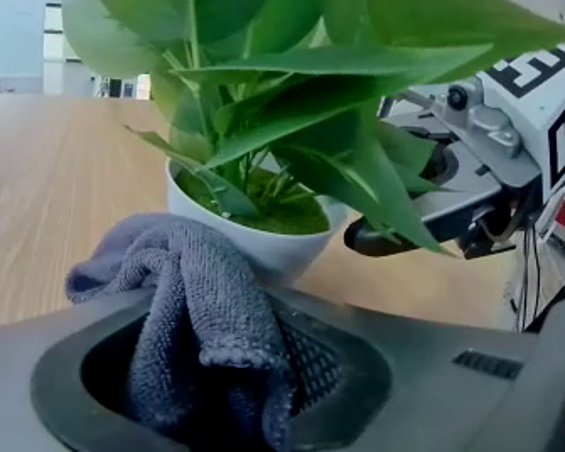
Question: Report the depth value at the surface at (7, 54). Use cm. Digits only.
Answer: 182.4

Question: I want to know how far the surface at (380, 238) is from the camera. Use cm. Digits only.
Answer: 15.9

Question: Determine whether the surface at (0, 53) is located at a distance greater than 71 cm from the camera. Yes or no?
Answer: yes

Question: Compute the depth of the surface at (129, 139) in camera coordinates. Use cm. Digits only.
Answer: 37.7

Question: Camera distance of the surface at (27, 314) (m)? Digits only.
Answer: 0.123

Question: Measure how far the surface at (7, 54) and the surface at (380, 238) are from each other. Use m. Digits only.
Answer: 5.185

